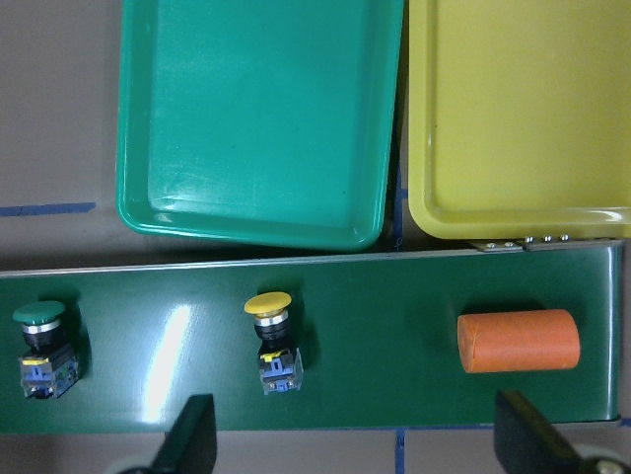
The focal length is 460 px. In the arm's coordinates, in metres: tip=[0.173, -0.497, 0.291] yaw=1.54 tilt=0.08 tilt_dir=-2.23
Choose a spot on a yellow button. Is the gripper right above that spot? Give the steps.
Yellow button: pixel (266, 303)
Spot straight below the gripper: (349, 287)
Gap right in the picture: about -0.068 m
Gap up in the picture: about -0.008 m
Picture right, in the arm's axes = (cos(yaw), sin(yaw)) = (cos(1.54), sin(1.54)) = (0.031, 1.000)
Picture up, in the arm's axes = (-sin(yaw), cos(yaw)) = (-1.000, 0.031)
Move = gap right * picture right + gap up * picture up = -0.068 * (0.031, 1.000) + (-0.008) * (-1.000, 0.031) = (0.006, -0.068) m
Goal = tip + move = (0.173, -0.497) + (0.006, -0.068) = (0.179, -0.565) m
Length of the move = sqrt(0.006^2 + (-0.068)^2) = 0.068 m
Lined up (within 0.02 m)? 0.068 >= 0.02, so no
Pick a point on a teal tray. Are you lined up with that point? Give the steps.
Teal tray: pixel (257, 104)
Spot straight below the gripper: (349, 287)
Gap right in the picture: about -0.083 m
Gap up in the picture: about 0.168 m
Picture right, in the arm's axes = (cos(yaw), sin(yaw)) = (cos(1.54), sin(1.54)) = (0.031, 1.000)
Picture up, in the arm's axes = (-sin(yaw), cos(yaw)) = (-1.000, 0.031)
Move = gap right * picture right + gap up * picture up = -0.083 * (0.031, 1.000) + 0.168 * (-1.000, 0.031) = (-0.171, -0.078) m
Goal = tip + move = (0.173, -0.497) + (-0.171, -0.078) = (0.002, -0.575) m
Length of the move = sqrt((-0.171)^2 + (-0.078)^2) = 0.188 m
Lined up (within 0.02 m)? 0.188 >= 0.02, so no
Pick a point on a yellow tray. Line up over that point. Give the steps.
Yellow tray: pixel (520, 83)
Spot straight below the gripper: (349, 287)
Gap right in the picture: about 0.160 m
Gap up in the picture: about 0.176 m
Picture right, in the arm's axes = (cos(yaw), sin(yaw)) = (cos(1.54), sin(1.54)) = (0.031, 1.000)
Picture up, in the arm's axes = (-sin(yaw), cos(yaw)) = (-1.000, 0.031)
Move = gap right * picture right + gap up * picture up = 0.160 * (0.031, 1.000) + 0.176 * (-1.000, 0.031) = (-0.171, 0.165) m
Goal = tip + move = (0.173, -0.497) + (-0.171, 0.165) = (0.002, -0.332) m
Length of the move = sqrt((-0.171)^2 + 0.165^2) = 0.238 m
Lined up to begin with (within 0.02 m)? 0.238 >= 0.02, so no
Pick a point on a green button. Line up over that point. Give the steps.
Green button: pixel (37, 313)
Spot straight below the gripper: (349, 287)
Gap right in the picture: about -0.264 m
Gap up in the picture: about -0.015 m
Picture right, in the arm's axes = (cos(yaw), sin(yaw)) = (cos(1.54), sin(1.54)) = (0.031, 1.000)
Picture up, in the arm's axes = (-sin(yaw), cos(yaw)) = (-1.000, 0.031)
Move = gap right * picture right + gap up * picture up = -0.264 * (0.031, 1.000) + (-0.015) * (-1.000, 0.031) = (0.007, -0.264) m
Goal = tip + move = (0.173, -0.497) + (0.007, -0.264) = (0.180, -0.761) m
Length of the move = sqrt(0.007^2 + (-0.264)^2) = 0.264 m
Lined up to begin with (within 0.02 m)? 0.264 >= 0.02, so no
